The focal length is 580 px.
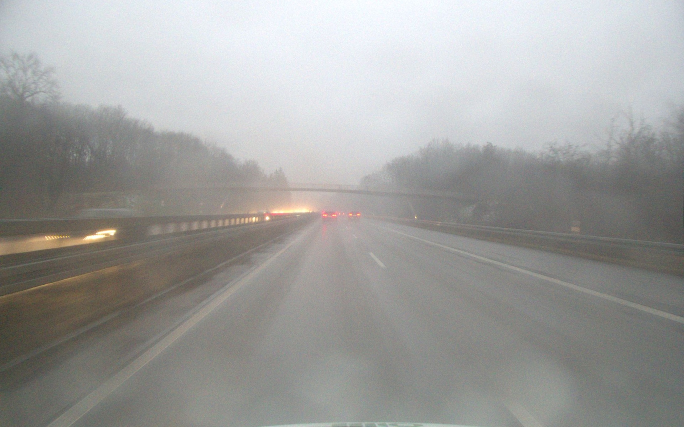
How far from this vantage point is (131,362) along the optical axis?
5694 millimetres

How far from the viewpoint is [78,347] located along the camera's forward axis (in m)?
6.33

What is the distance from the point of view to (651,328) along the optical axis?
7871 millimetres

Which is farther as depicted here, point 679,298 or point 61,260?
point 679,298

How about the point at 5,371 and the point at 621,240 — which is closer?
the point at 5,371

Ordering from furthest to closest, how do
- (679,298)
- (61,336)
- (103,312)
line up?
(679,298) → (103,312) → (61,336)

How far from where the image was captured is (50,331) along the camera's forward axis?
6443 millimetres

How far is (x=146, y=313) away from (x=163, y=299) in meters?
1.16

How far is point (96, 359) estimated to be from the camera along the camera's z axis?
19.6ft

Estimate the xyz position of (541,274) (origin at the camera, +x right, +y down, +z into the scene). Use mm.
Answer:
(4964, 1579, 14709)

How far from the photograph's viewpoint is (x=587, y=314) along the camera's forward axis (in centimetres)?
867

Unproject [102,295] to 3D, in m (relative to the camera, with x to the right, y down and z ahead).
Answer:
(-3.90, 1.30, 9.13)

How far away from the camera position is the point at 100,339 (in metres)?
6.79

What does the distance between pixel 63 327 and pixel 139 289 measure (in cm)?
297

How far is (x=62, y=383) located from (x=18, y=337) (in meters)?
1.19

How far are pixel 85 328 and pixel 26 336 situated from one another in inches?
34.9

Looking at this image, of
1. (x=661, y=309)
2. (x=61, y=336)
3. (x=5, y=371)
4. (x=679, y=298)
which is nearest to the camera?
(x=5, y=371)

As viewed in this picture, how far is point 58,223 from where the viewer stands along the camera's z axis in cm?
826

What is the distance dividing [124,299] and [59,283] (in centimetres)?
131

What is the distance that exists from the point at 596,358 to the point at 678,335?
207 cm

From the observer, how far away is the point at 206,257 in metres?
16.1

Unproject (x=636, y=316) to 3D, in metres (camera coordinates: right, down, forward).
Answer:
(4.36, 1.54, 8.68)

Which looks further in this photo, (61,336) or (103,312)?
(103,312)
